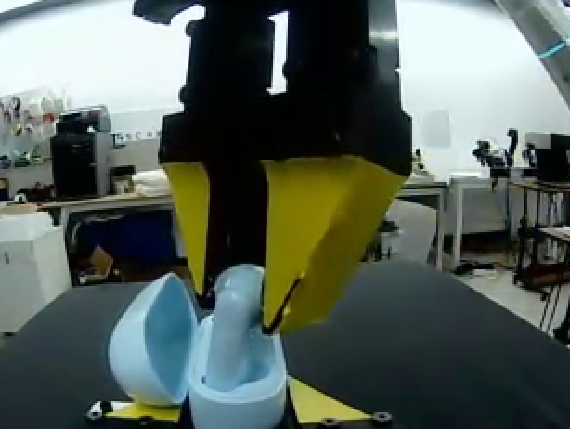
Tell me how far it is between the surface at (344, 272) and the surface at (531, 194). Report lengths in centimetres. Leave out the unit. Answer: 336.4
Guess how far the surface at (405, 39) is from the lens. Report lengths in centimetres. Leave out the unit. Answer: 306.9
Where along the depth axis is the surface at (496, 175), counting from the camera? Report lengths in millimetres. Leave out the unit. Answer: 2722
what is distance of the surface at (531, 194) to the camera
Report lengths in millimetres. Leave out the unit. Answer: 2760
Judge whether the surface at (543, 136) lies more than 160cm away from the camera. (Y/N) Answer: Y.
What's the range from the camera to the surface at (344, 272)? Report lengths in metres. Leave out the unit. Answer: 0.080
